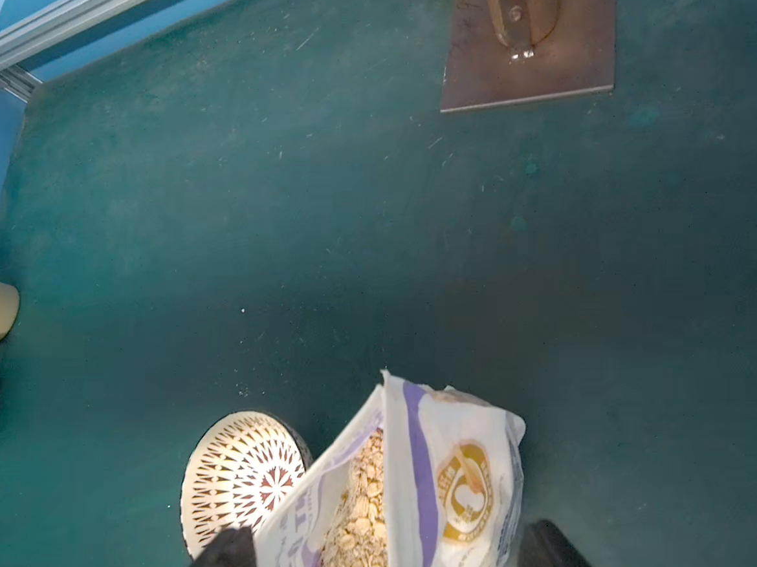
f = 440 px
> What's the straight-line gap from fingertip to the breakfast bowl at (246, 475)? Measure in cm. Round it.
Approximately 30 cm.
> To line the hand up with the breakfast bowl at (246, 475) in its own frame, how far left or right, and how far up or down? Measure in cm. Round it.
Left by 11 cm, down by 19 cm.
